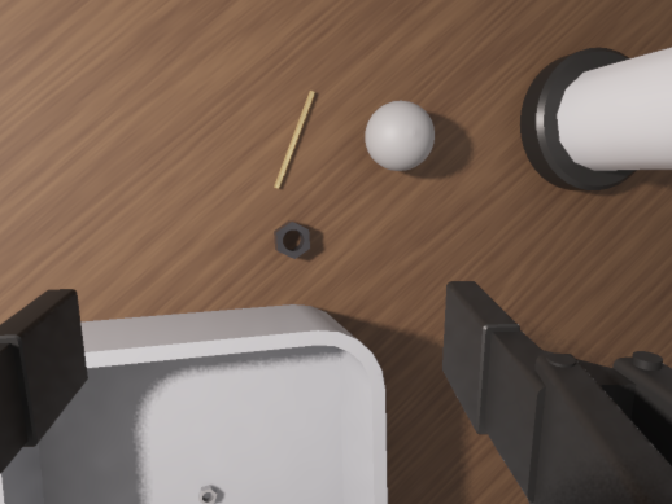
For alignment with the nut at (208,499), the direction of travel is left.
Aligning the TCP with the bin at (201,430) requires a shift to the left.
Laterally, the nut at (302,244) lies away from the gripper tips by 1 centimeter right.
